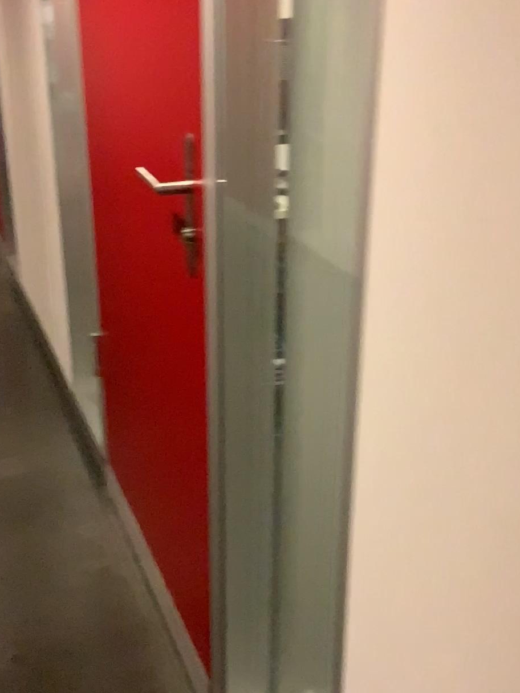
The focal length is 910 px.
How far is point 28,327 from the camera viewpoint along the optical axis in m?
3.84

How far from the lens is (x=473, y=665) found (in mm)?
818

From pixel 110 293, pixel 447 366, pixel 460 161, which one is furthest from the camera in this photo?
pixel 110 293

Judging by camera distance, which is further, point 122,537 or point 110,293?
point 122,537

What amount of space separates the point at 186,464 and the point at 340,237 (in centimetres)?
63

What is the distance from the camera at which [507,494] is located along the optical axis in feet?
2.41

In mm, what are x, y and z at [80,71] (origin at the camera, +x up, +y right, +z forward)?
(719, -471, 2405)

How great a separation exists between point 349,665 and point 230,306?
581 millimetres

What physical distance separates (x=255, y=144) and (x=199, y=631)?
99 cm

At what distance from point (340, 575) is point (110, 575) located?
1.10 m

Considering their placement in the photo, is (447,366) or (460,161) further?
(447,366)

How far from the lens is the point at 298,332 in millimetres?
1364

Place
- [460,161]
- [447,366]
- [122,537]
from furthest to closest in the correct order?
[122,537] > [447,366] > [460,161]

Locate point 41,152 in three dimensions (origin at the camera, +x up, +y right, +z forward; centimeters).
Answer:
(64, -72, 304)

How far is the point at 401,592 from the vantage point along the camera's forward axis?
0.95 meters

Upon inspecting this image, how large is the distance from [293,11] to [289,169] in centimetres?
21

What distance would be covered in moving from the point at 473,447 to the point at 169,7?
97cm

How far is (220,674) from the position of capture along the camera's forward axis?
1698 mm

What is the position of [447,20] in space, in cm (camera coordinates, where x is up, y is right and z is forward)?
(26, 15, 73)

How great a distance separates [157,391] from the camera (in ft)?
6.06

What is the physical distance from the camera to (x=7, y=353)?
11.7 ft

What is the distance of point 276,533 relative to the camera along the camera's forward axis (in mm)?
1545
